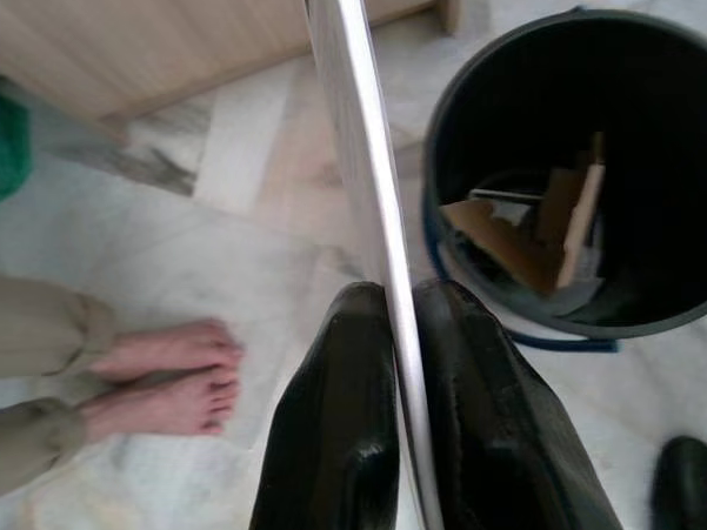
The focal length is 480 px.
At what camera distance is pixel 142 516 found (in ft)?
2.277

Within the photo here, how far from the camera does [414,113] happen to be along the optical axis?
72.5 cm

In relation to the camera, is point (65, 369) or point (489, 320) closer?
point (489, 320)

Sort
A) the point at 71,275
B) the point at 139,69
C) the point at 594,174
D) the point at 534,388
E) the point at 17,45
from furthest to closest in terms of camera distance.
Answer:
1. the point at 71,275
2. the point at 139,69
3. the point at 17,45
4. the point at 594,174
5. the point at 534,388

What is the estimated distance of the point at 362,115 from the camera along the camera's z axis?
0.242ft

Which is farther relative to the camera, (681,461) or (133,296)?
(133,296)

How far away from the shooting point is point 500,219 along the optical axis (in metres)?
0.655

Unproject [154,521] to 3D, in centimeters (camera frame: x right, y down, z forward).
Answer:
(-28.3, 36.6, 69.0)

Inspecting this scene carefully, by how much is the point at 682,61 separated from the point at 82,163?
2.905 ft

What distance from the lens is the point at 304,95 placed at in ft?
2.494

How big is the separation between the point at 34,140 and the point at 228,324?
0.521m

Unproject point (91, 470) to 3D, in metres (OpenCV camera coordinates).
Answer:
(-0.389, 0.305, 0.720)

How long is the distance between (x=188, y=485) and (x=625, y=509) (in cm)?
58.6

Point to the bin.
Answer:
(455, 86)

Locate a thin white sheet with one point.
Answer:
[355, 158]

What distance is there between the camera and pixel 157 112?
820 mm

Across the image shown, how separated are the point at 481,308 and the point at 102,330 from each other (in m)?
0.617

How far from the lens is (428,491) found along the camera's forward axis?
69 millimetres

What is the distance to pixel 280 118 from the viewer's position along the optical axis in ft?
2.499
